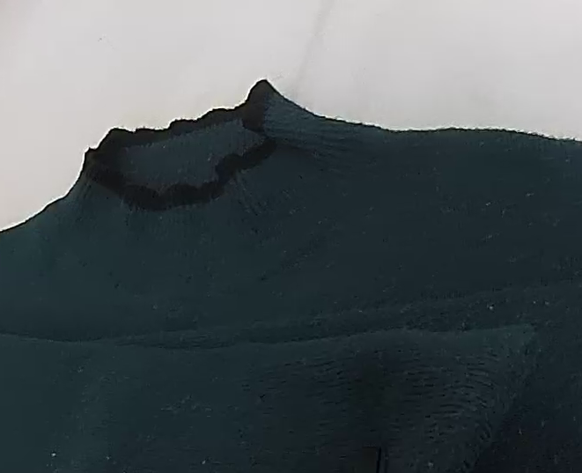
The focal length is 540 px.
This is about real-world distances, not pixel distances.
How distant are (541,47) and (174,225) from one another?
7.77 inches

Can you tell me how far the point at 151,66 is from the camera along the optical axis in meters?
0.39

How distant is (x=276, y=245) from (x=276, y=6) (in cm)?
22.3

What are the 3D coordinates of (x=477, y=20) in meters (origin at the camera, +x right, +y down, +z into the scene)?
(0.096, -0.124, 0.277)

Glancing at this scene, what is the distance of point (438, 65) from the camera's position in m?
0.27

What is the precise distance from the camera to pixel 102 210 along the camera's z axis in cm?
27.2

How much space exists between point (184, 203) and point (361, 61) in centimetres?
12.6

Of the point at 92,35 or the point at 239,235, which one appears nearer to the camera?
the point at 239,235

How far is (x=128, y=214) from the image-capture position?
0.861 feet

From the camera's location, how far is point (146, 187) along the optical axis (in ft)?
0.86

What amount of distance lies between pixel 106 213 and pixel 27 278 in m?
0.06

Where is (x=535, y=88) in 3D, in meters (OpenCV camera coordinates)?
(0.110, -0.074, 0.235)

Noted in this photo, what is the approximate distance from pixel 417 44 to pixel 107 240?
189 millimetres

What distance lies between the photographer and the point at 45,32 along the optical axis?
0.57 metres

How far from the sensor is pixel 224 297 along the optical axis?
0.21m

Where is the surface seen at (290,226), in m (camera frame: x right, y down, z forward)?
(0.000, -0.004, 0.220)

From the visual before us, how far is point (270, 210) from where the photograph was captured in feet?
0.74

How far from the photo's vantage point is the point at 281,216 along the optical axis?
0.22 meters

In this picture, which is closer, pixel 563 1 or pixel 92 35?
pixel 563 1

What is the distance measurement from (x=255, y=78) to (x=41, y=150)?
0.19m

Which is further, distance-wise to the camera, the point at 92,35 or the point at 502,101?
the point at 92,35
